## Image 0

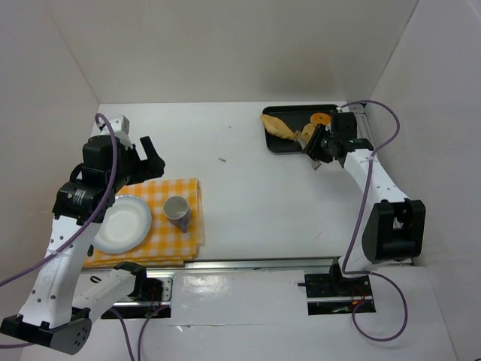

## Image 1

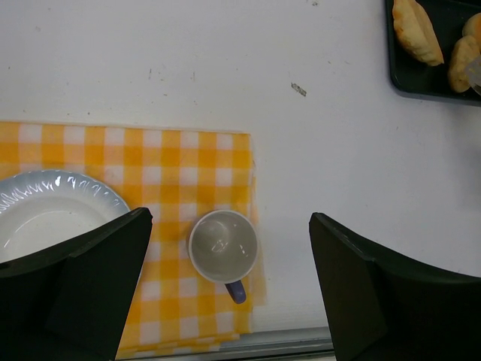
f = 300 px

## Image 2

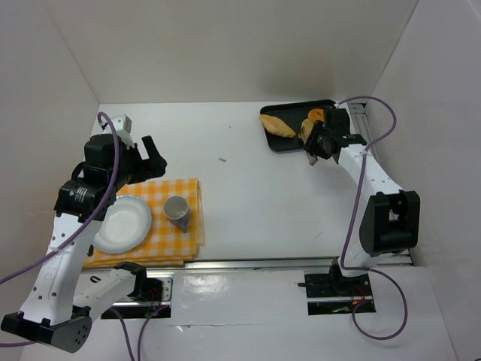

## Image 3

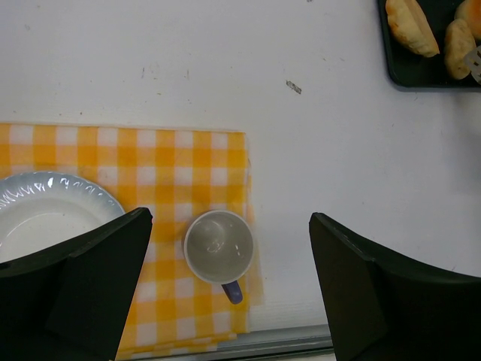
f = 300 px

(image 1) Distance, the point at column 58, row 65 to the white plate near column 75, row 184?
About 17.1 centimeters
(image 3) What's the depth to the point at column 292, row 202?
About 46.6 centimeters
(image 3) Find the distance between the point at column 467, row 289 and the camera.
About 4.8 centimeters
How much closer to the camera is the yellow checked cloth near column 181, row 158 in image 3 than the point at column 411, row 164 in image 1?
13.3 centimeters
